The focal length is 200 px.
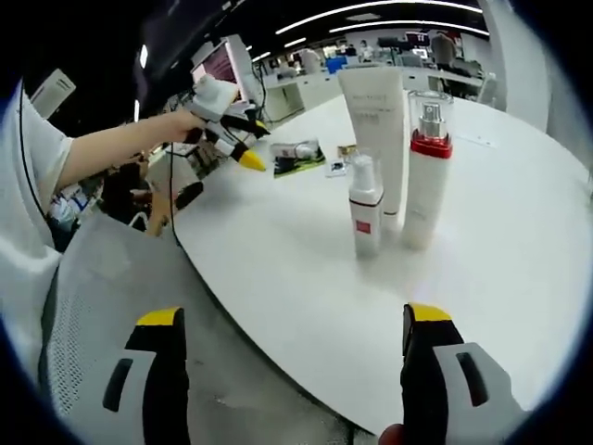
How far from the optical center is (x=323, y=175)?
36.2 centimetres

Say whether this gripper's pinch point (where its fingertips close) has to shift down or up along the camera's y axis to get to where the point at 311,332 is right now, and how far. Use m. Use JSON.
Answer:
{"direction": "down", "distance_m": 0.055}

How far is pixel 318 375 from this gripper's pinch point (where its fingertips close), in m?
0.089

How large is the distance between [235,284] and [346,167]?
0.925 ft

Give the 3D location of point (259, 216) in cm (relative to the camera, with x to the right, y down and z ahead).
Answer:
(-5.7, -1.2, 33.5)

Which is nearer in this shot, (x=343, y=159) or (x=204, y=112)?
(x=204, y=112)

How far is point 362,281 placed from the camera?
0.651 ft

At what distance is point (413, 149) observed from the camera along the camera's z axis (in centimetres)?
13.3

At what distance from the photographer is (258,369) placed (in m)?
0.174

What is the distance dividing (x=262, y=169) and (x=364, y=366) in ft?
1.030

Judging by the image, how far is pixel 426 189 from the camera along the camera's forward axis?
14.4 centimetres

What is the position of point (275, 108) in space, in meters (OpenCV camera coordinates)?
(-0.337, -2.218, 3.340)

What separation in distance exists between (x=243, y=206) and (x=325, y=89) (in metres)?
2.637

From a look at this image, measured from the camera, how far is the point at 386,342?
0.144m

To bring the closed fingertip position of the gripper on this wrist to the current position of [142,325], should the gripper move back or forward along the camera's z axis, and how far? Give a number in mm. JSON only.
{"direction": "back", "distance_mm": 61}

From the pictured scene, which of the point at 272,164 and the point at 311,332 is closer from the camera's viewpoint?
the point at 311,332

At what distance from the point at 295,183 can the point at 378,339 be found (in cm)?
30.2

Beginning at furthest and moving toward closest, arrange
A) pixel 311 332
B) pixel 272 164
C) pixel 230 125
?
pixel 272 164, pixel 230 125, pixel 311 332

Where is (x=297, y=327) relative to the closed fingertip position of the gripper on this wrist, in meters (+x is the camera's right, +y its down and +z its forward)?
(-0.006, 0.053, 0.057)

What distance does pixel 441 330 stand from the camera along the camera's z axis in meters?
0.061

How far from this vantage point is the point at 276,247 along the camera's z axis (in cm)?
27.2

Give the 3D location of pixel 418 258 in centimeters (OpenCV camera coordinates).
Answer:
(14.4, 4.0, 19.0)

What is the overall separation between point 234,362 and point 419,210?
265 mm

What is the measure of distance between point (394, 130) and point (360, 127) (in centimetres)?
3.3

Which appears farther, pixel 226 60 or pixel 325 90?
pixel 325 90

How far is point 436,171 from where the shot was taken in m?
0.127

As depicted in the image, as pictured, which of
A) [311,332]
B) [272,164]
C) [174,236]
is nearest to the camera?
[311,332]
